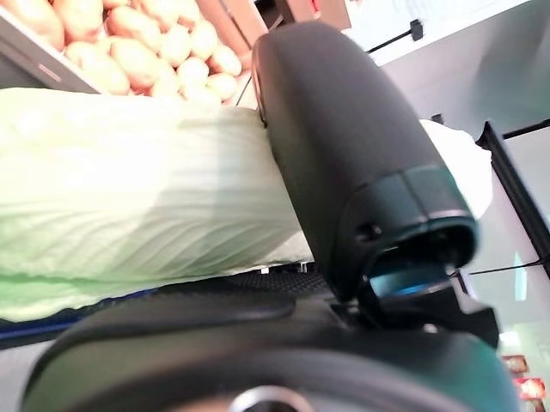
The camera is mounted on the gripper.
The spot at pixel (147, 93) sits 45.5 centimeters from the camera.
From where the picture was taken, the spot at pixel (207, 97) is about 54.5 centimeters away.
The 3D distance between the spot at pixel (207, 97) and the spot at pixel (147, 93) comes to 12.5 centimeters.
